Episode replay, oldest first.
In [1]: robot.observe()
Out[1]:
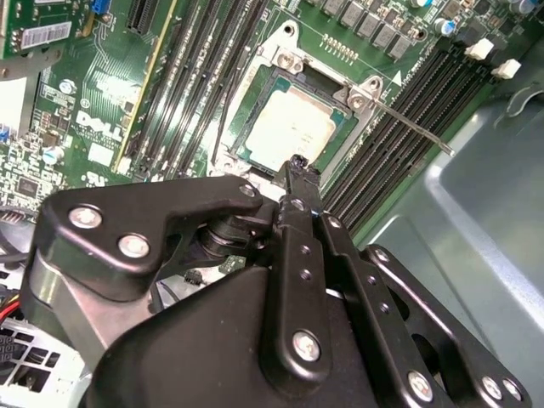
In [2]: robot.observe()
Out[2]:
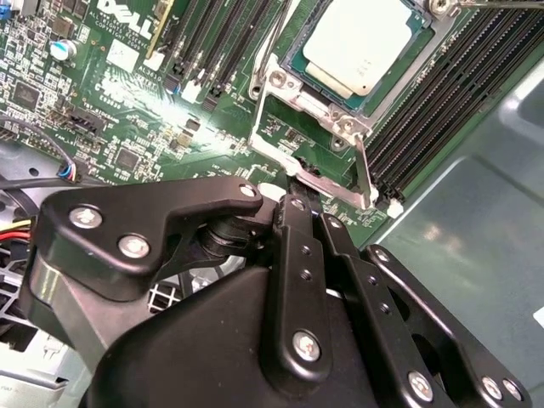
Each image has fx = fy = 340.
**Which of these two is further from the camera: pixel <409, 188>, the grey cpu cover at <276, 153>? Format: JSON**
{"result": "pixel <409, 188>"}

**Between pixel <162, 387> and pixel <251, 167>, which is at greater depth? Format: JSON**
{"result": "pixel <251, 167>"}

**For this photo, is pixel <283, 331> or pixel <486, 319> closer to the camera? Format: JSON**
{"result": "pixel <283, 331>"}

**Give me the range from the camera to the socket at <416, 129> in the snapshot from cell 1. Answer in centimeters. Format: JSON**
{"result_cm": 19.6}

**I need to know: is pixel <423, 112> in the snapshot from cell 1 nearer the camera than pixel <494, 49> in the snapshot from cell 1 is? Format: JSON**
{"result": false}

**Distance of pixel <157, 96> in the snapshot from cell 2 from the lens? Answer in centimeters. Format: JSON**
{"result_cm": 17.9}

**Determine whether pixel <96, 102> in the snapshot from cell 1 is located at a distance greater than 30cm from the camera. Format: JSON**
{"result": false}

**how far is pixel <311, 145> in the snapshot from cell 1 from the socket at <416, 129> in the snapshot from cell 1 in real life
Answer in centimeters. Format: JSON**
{"result_cm": 6.2}

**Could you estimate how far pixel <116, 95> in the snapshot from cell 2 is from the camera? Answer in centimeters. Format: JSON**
{"result_cm": 17.8}

